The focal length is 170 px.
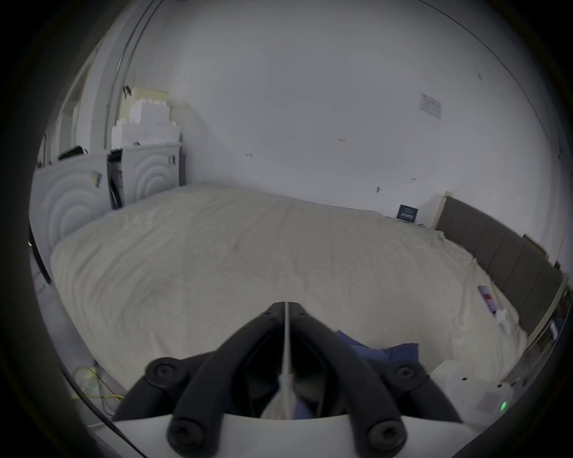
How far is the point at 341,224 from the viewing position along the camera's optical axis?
0.79 metres

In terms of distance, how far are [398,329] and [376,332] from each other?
0.214 feet

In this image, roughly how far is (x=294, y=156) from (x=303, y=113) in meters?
0.32

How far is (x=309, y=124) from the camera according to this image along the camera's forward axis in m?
1.01

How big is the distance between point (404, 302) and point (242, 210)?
0.73 m

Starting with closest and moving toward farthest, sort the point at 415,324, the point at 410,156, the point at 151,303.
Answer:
the point at 151,303 < the point at 415,324 < the point at 410,156

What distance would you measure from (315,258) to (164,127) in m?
1.38

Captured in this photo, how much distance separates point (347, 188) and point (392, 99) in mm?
783

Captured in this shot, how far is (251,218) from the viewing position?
2.308 ft

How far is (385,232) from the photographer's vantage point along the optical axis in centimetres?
79.2

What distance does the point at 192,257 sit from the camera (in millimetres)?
413

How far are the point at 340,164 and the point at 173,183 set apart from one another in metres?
1.29

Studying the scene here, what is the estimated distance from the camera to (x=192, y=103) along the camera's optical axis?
1.03 meters

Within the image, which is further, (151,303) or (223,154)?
(223,154)

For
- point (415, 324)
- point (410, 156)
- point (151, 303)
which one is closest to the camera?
point (151, 303)

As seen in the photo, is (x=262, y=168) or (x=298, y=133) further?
(x=262, y=168)

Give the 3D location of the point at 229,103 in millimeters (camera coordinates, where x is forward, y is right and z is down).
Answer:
(1013, -445, -962)

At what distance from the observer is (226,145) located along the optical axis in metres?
1.16

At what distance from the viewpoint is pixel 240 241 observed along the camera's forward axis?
1.724 feet

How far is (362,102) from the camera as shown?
0.87m

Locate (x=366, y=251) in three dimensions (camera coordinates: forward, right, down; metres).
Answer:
(0.587, 0.296, 0.082)

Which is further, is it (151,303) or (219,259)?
(219,259)

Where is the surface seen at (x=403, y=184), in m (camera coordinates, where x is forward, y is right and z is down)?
(1.041, 0.870, -0.334)
